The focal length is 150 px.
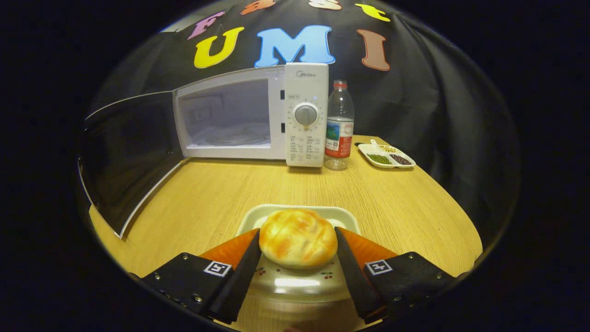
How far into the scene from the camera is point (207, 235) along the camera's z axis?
17.4 centimetres

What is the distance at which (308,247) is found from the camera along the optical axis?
0.106m

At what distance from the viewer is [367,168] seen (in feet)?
1.104

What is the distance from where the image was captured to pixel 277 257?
0.102 meters

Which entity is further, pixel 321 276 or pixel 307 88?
pixel 307 88

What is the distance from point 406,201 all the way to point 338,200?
0.137 m

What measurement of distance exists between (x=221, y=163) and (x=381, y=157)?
0.438 meters

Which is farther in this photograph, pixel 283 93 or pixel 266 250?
pixel 283 93

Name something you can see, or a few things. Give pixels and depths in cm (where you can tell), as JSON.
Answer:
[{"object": "white plate", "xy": [301, 291]}, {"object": "clear water bottle", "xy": [340, 127]}, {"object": "round golden bun", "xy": [297, 245], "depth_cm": 10.7}, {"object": "white microwave", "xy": [306, 115], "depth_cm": 25.6}]

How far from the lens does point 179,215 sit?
0.203 m

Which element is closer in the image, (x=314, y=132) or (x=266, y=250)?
(x=266, y=250)

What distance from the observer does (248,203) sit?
0.800 feet

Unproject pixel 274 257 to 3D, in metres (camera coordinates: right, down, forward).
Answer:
(-0.019, 0.079, 0.103)

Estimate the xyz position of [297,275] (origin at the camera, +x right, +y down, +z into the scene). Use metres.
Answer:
(-0.001, 0.123, 0.121)

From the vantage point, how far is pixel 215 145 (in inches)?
14.61

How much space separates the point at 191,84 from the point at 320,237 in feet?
1.390

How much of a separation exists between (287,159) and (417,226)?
0.295 meters

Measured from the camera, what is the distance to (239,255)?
8.8cm
